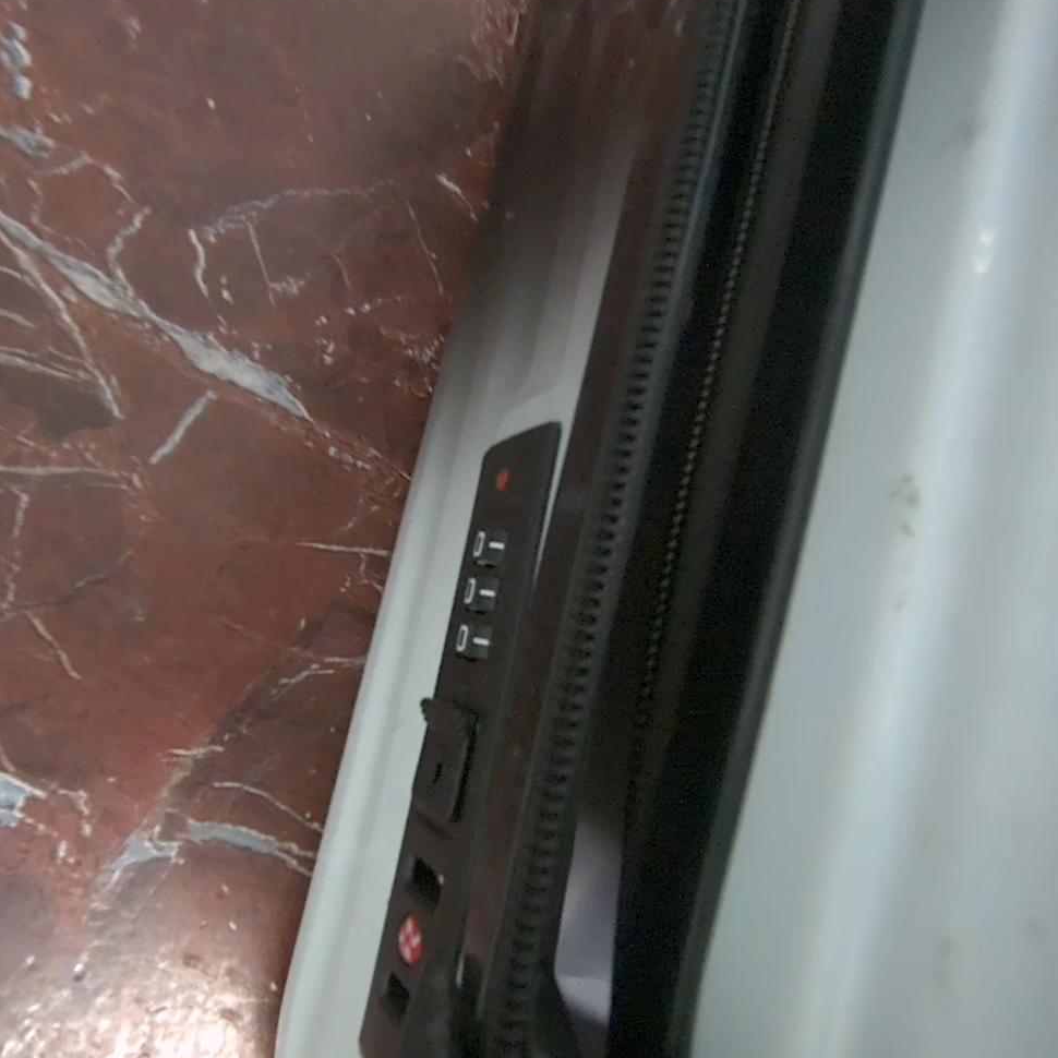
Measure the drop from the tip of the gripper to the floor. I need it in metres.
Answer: 0.101 meters
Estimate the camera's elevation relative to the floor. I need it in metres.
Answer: 0.188 meters
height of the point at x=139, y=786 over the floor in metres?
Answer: 0.000 meters
